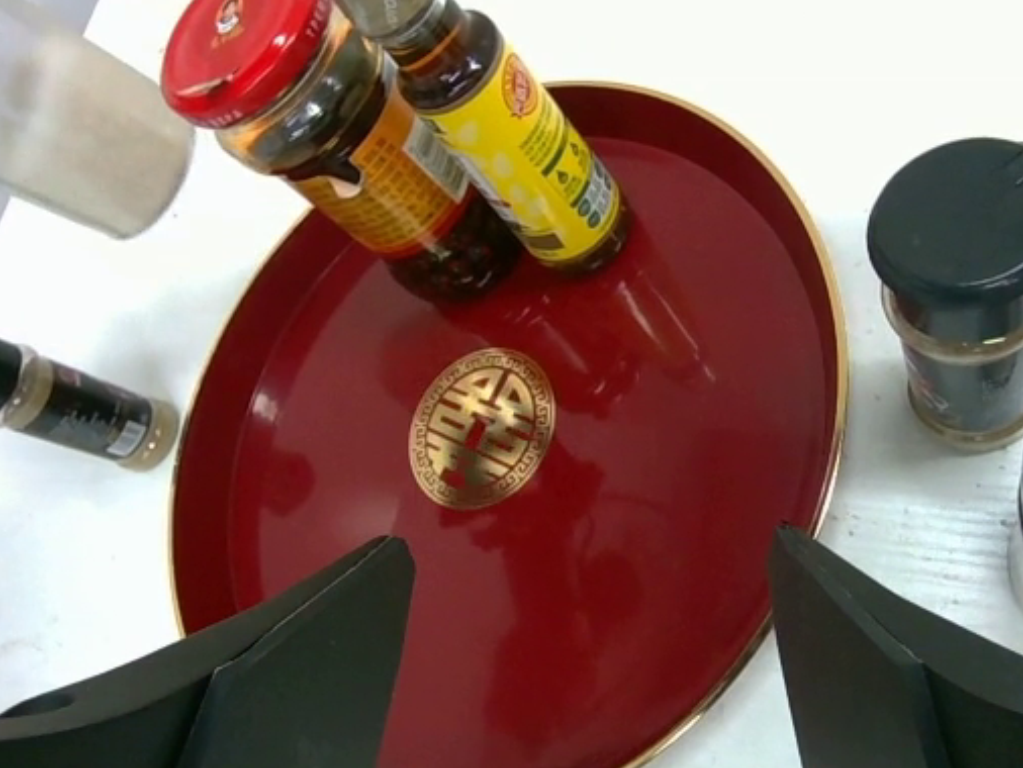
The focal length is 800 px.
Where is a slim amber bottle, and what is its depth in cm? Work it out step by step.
Location: (540, 176)
Edges: (433, 127), (518, 59)
Span in pixels = sqrt((518 - 433)^2 + (127 - 59)^2) = 109 px
True span: about 3.4 cm
Distance from the camera = focal length * true span / span in pixels = 800 * 3.4 / 109 = 25.0 cm
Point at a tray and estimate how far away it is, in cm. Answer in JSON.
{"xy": [654, 401], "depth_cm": 29.7}
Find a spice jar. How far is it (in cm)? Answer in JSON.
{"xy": [971, 227], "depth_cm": 16.4}
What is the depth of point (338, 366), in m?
0.373
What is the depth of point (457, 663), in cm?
29.7
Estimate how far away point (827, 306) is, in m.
0.258
